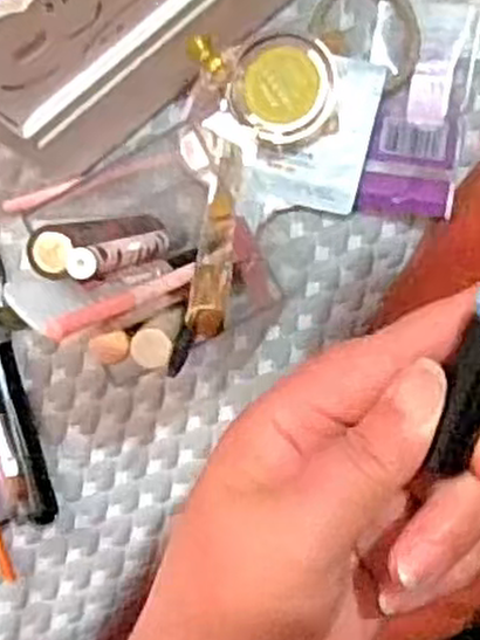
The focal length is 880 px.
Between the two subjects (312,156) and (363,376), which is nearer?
(363,376)

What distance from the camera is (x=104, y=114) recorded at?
1.384ft

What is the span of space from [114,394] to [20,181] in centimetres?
11.5

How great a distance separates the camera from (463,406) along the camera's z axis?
0.236m

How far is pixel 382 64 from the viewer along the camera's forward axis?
0.402 metres

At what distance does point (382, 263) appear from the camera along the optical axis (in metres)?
0.413

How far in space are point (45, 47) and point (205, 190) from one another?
0.358 feet

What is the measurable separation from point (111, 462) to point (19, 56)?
0.193 metres

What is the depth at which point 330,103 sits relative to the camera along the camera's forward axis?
39.9 centimetres

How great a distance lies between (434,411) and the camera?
235 millimetres

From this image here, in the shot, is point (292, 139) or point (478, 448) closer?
point (478, 448)

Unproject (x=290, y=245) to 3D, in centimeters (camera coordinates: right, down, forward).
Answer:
(2.4, -3.5, 41.2)

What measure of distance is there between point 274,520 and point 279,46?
0.243 m

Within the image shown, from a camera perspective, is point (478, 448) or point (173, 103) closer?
point (478, 448)

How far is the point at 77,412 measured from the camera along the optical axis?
0.424 metres

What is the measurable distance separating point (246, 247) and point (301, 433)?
6.96 inches

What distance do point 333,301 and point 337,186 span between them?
0.176 ft

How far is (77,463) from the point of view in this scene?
42.4 cm

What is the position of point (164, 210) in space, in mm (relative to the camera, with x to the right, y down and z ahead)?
(-35, -52, 418)

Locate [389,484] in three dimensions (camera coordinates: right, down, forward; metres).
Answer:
(0.040, 0.044, 0.230)

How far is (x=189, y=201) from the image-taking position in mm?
417
